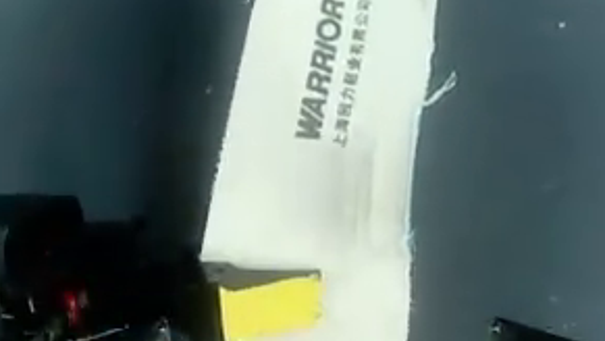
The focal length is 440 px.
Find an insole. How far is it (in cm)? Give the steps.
Pixel: (310, 192)
Edge pixels: (217, 178), (407, 195)
Apparent size = sqrt((407 - 217)**2 + (195 - 178)**2) = 191 px
Real size ~ 6.8 cm
Distance = focal length * real size / apparent size = 440 * 6.8 / 191 = 15.7 cm
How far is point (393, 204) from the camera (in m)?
0.16
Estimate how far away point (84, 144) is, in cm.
33.1
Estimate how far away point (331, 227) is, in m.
0.16
